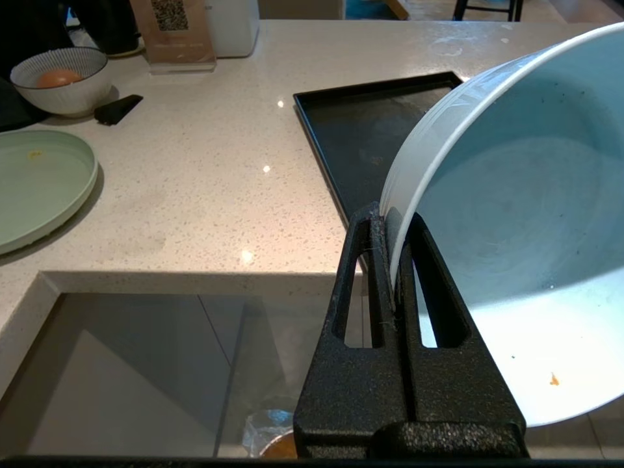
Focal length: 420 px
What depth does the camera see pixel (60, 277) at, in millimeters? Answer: Around 431 mm
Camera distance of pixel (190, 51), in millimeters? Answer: Around 675 mm
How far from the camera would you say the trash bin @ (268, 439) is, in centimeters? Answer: Around 80.6 cm
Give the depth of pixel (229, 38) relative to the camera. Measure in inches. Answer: Around 26.8 in
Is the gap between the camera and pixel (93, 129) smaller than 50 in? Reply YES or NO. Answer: YES
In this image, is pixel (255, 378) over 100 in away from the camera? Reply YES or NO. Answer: NO
